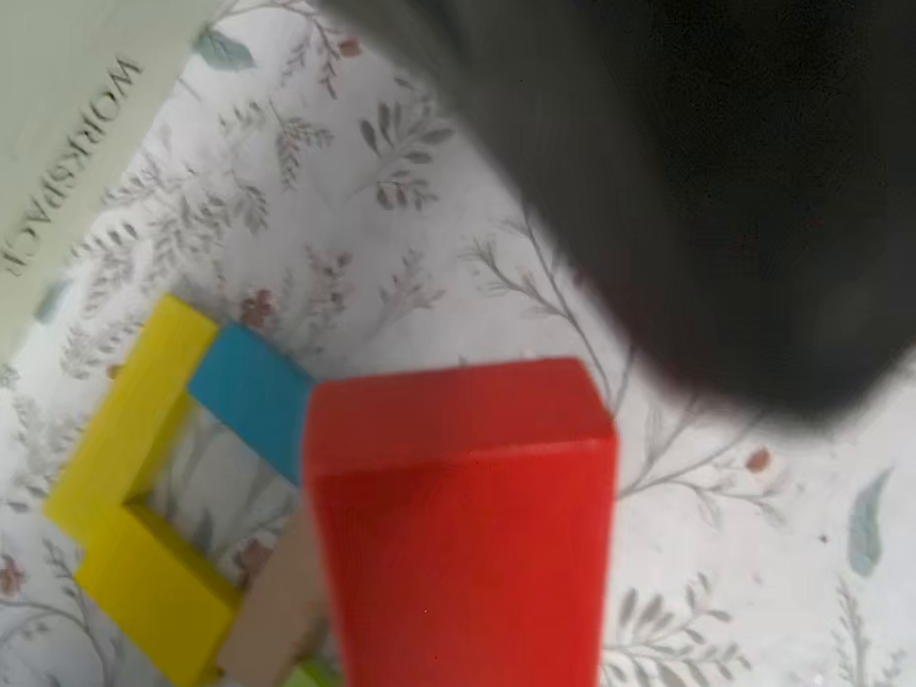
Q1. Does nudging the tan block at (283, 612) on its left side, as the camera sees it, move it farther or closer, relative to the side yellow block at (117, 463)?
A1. farther

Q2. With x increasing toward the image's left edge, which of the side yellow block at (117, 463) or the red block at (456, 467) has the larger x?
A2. the side yellow block

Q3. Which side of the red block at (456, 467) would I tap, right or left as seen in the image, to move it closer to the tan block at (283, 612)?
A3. right

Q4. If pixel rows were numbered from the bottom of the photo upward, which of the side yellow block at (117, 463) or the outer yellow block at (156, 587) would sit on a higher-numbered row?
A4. the side yellow block

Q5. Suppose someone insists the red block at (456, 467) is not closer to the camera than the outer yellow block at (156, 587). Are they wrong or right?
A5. wrong

